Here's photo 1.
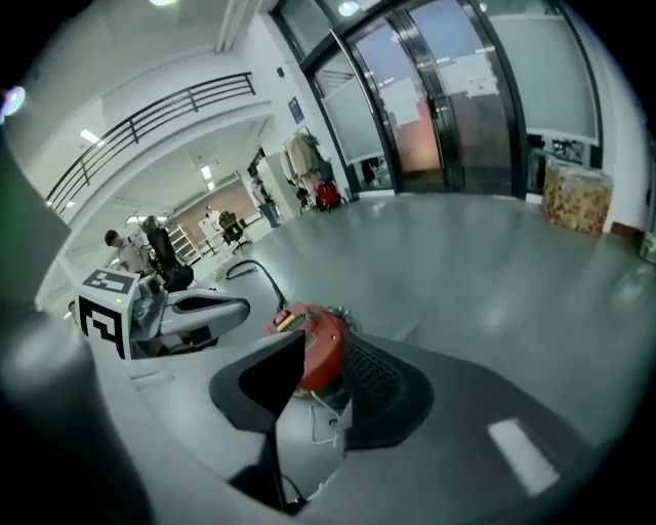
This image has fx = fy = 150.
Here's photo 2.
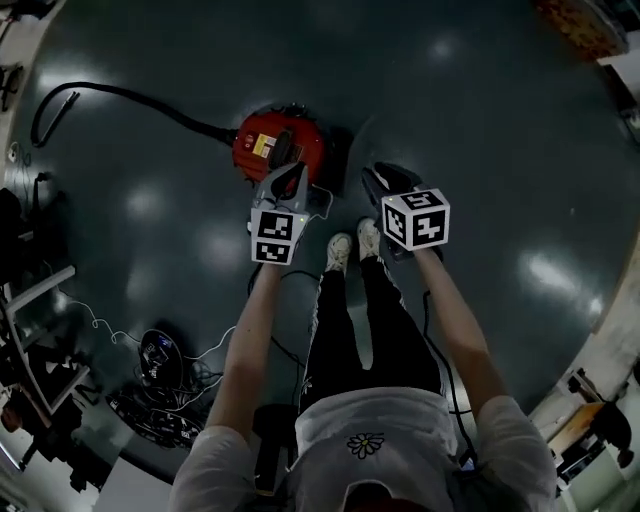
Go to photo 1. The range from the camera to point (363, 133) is 1.88m.
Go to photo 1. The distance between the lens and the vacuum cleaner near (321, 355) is 0.28m.
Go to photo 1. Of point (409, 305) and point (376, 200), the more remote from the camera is point (376, 200).
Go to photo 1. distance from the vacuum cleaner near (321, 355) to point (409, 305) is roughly 0.63m
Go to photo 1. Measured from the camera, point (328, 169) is 2.15m away.
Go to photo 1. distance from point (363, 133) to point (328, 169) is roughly 0.75m
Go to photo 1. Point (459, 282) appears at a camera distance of 0.68m.
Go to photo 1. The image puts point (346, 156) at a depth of 2.38m.
